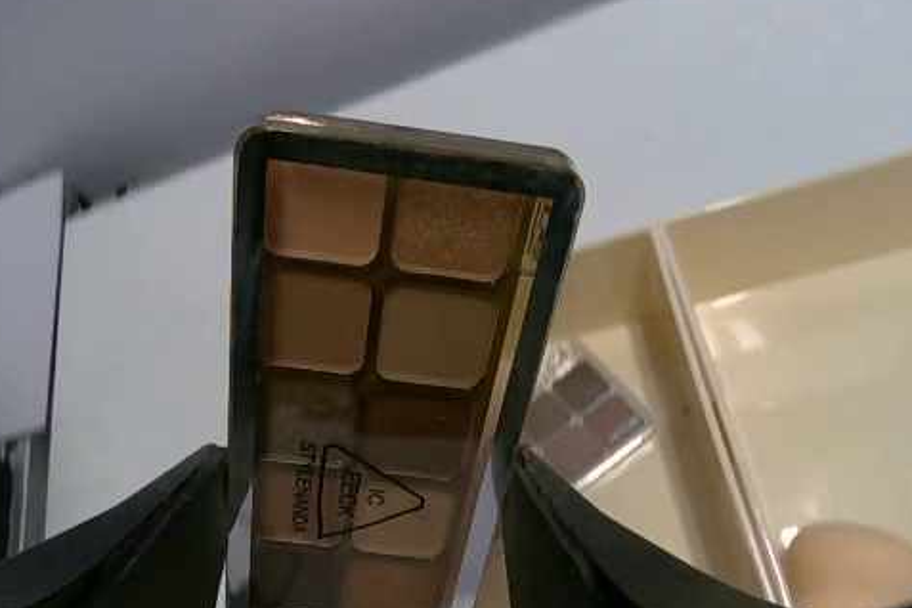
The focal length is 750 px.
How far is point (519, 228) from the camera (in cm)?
11.2
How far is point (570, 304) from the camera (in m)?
0.308
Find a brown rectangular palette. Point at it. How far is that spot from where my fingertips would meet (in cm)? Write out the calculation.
Where the fingertips would meet: at (368, 465), depth ≈ 14.9 cm
Brown rectangular palette: at (402, 255), depth ≈ 11.6 cm
Forward = object depth - fingertip depth = 11.6 - 14.9 = -3.3 cm
Right of the fingertips ≈ 0.7 cm
Down from the fingertips ≈ -3.6 cm
Distance = √(forward² + right² + down²) = √((-3.3)² + 0.7² + (-3.6)²) = 4.9 cm
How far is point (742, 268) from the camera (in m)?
0.295
